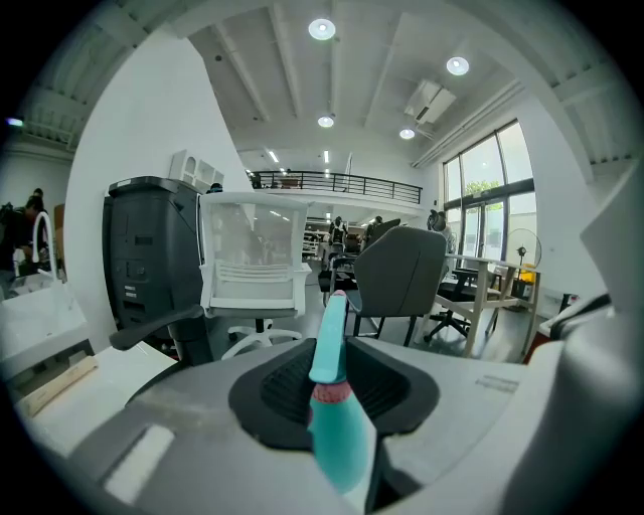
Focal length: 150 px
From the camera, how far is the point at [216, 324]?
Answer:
101.1 cm.
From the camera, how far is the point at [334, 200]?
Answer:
509.5 cm.
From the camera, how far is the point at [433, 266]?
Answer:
57.1 cm.
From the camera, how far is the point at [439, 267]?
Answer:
57.6 cm.
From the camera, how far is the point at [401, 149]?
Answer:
471.1 cm.
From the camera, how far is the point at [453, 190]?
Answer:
383.2 cm.
